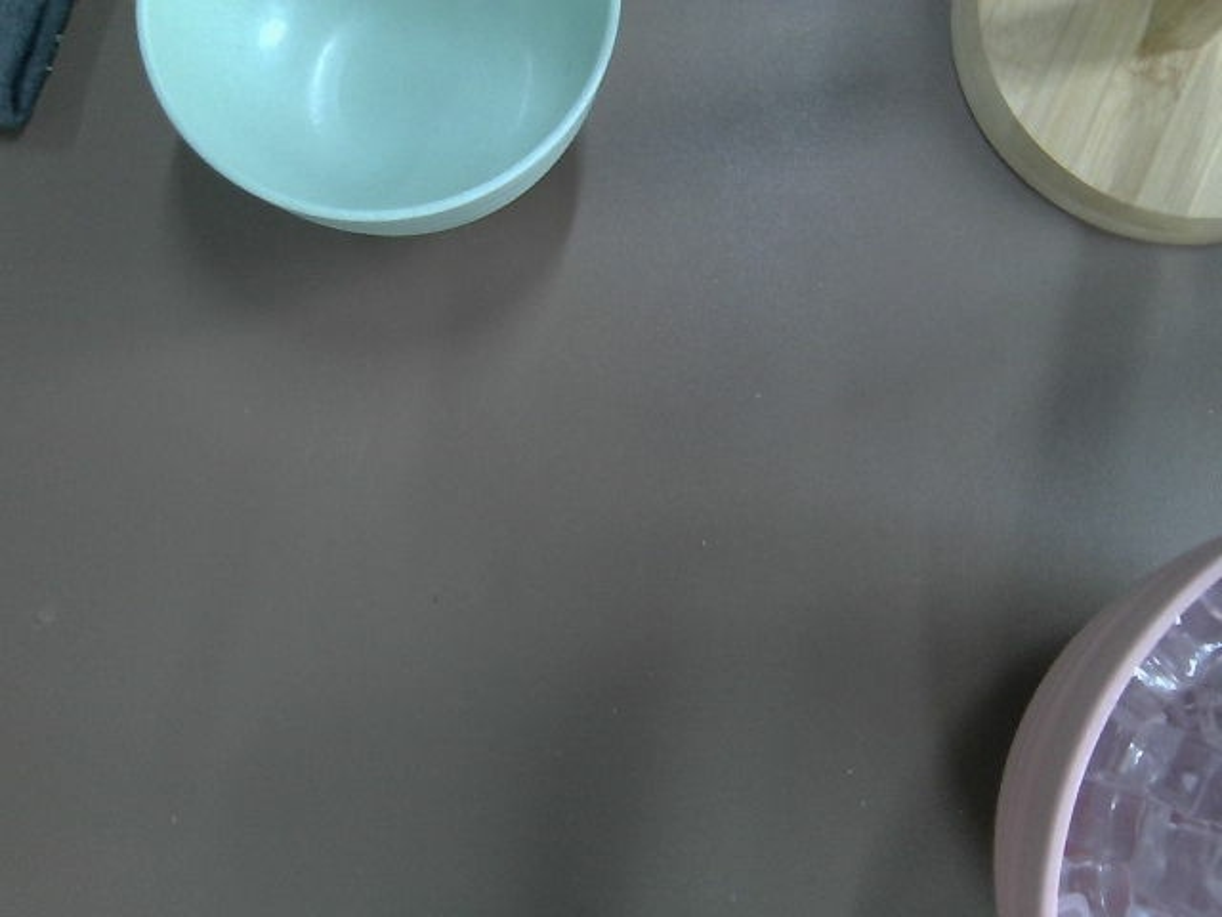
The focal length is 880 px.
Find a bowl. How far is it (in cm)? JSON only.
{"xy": [371, 115], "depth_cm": 29.5}
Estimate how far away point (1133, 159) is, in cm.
28.6
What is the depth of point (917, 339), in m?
0.290
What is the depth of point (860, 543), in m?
0.283
